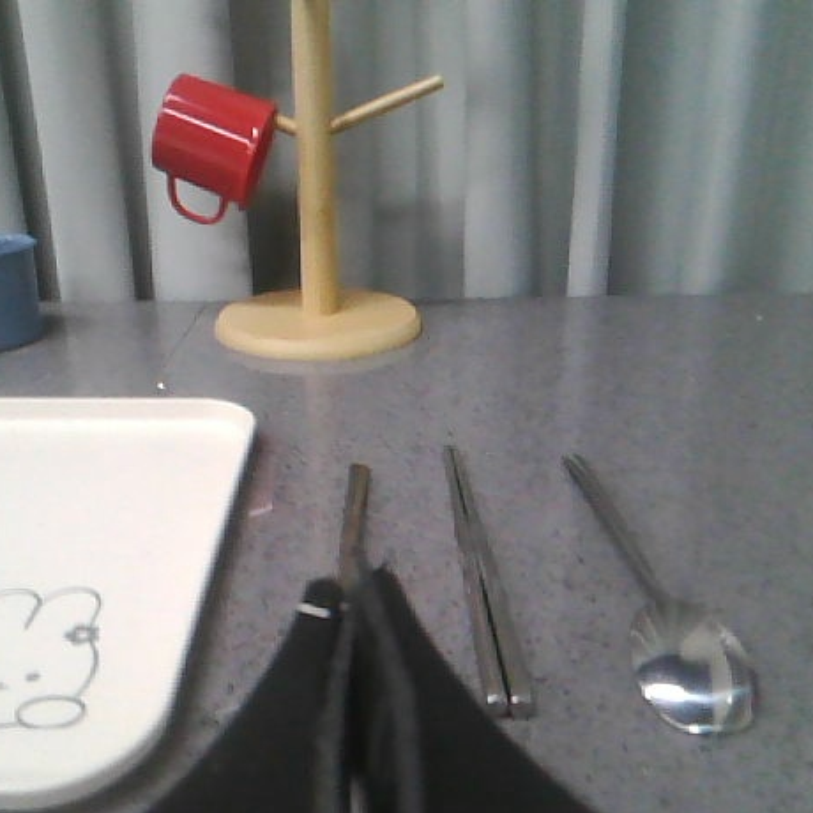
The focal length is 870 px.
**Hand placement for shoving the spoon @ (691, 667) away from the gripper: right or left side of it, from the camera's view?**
left

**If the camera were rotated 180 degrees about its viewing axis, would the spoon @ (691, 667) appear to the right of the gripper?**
no

